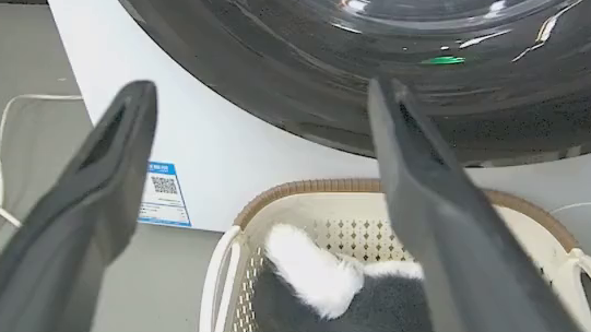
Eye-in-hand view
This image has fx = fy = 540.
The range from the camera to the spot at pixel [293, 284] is 48 centimeters.
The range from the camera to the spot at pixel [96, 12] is 43 centimeters.
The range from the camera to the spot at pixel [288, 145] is 51 centimeters.
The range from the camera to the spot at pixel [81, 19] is 44 centimeters.
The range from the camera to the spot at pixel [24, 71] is 95 centimeters.
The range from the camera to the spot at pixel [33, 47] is 101 centimeters.
